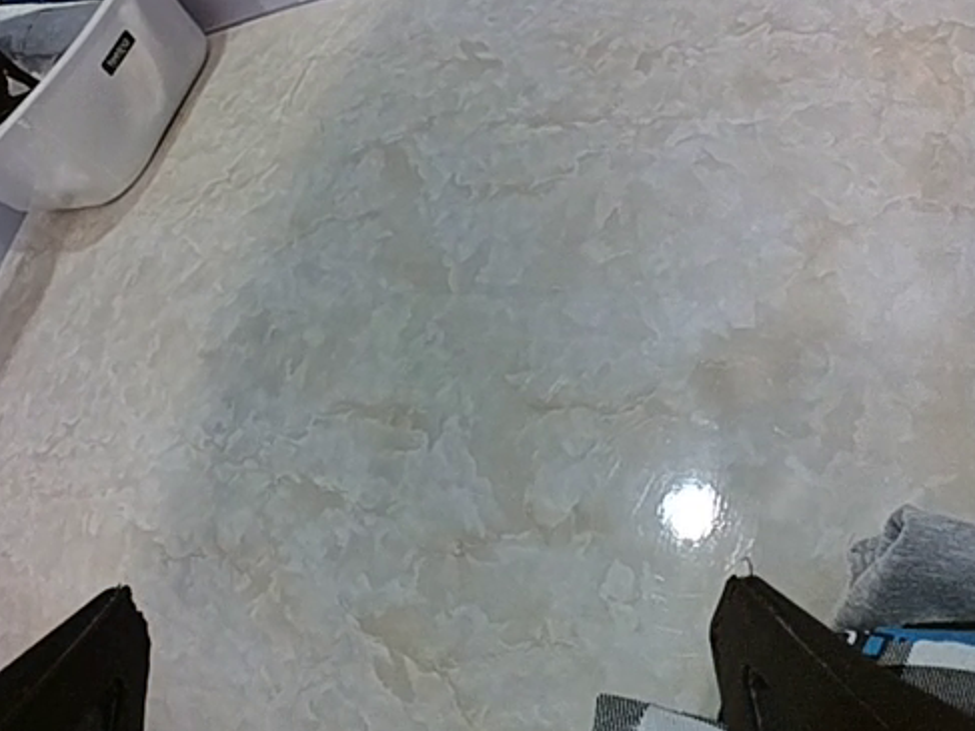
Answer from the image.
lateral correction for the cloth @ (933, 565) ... right
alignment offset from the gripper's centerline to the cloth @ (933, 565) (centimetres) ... 16.8 right, 7.0 down
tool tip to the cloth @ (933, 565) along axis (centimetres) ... 5.1
